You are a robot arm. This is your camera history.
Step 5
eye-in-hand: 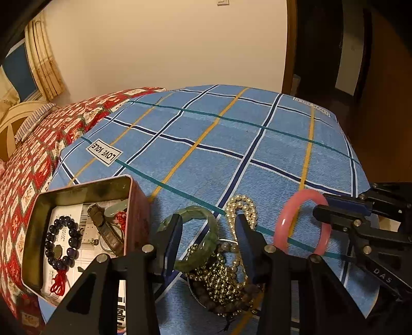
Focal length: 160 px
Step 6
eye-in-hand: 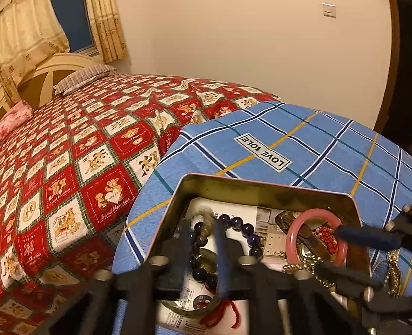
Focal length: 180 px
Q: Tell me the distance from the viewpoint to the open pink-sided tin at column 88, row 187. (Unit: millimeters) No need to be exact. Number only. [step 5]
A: 149
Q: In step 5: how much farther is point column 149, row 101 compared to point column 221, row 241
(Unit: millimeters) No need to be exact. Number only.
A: 192
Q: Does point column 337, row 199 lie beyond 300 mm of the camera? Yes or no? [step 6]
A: no
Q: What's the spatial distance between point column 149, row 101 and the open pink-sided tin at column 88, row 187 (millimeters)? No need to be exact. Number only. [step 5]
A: 265
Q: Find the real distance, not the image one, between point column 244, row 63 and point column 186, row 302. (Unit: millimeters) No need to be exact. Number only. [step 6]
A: 1591
